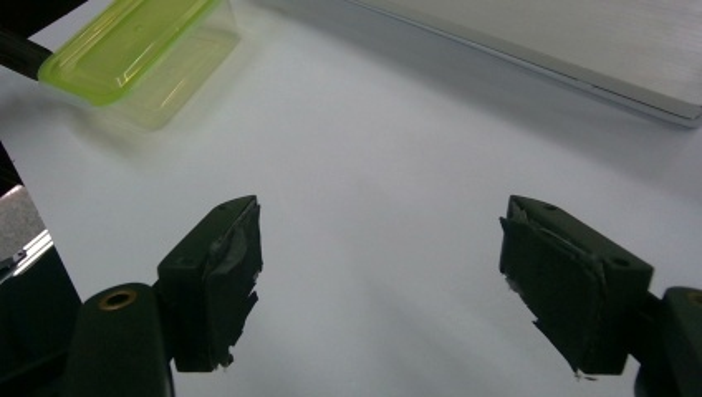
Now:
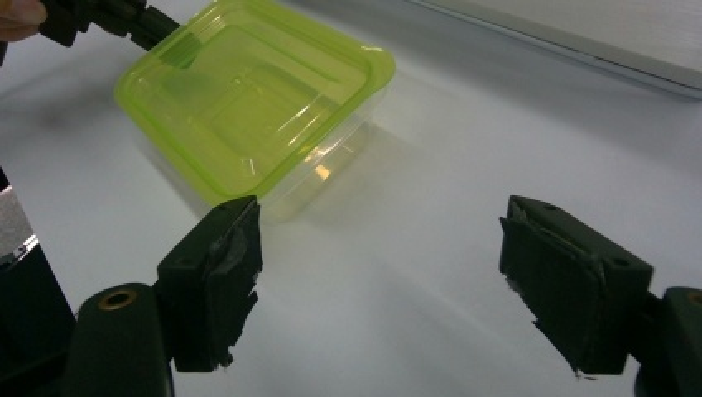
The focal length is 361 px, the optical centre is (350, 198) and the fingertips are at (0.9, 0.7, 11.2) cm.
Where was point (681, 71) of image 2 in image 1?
[674, 102]
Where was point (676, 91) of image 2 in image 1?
[669, 120]
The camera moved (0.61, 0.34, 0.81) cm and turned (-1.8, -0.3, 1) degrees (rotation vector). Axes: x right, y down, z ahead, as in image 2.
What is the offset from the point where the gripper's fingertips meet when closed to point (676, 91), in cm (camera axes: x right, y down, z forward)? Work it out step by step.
Match in image 1: (669, 120)
Lens distortion: small
With the camera's turn undone = (669, 120) rotated by (1.8, 0.3, -1) degrees = (673, 102)
Disparity in y = 102 - 91 = 11 px
Pixels from centre = 102 - 198 = -96 px
Depth = (focal length × move down - pixels from centre × move ahead) / disparity = (361 × 0.34 - (-96) × 0.81) / 11 = (122.74 - (-77.76)) / 11 = 200.5 / 11 = 18.2 cm
Right of the camera ≈ 16.6 cm
Down from the camera ≈ -5.4 cm
From the fingertips = (right, down, depth) - fingertips = (16.6, -5.4, 18.2) - (0.9, 0.7, 11.2) = (15.7, -6.1, 7.0) cm
Would the fingertips close on that exact spot? no
